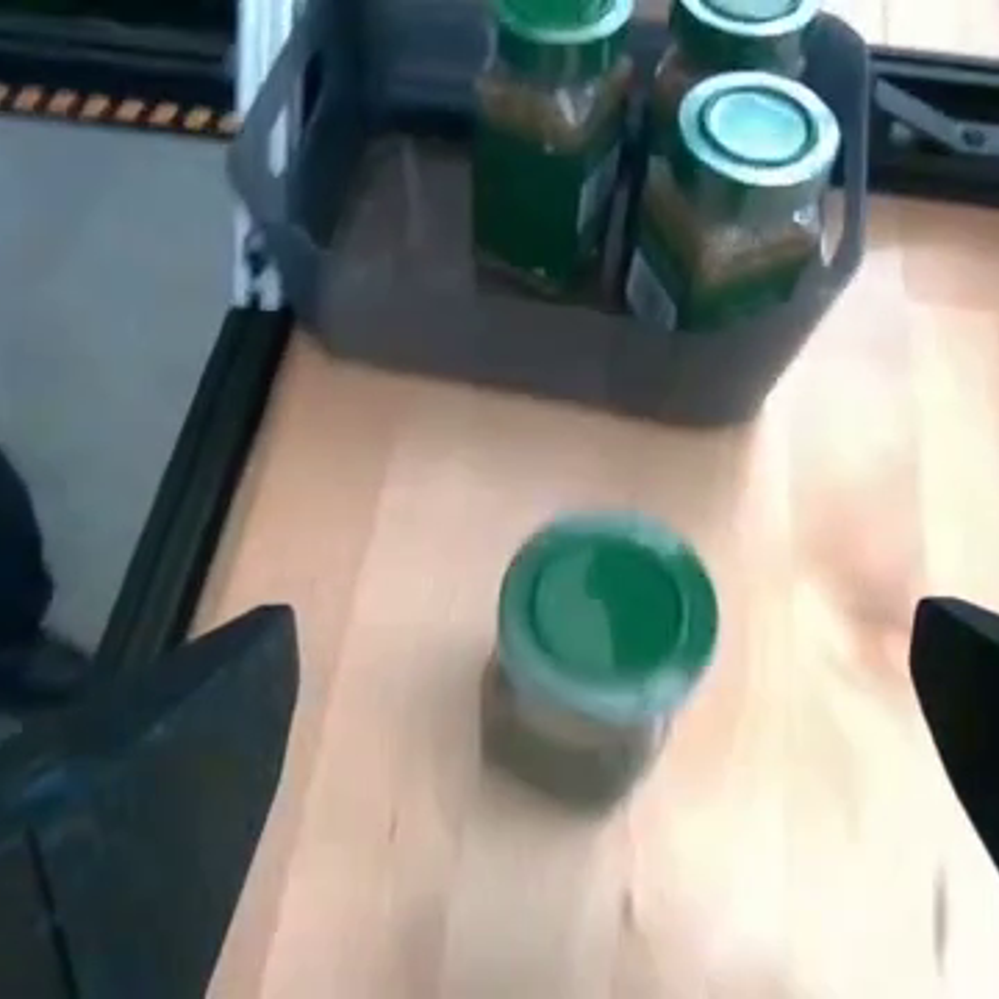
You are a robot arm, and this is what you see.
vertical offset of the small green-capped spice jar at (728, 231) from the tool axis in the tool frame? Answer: 3.7 cm up
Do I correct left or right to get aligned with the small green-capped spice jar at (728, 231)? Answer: right
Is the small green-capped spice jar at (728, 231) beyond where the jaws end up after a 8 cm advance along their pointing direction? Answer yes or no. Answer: yes
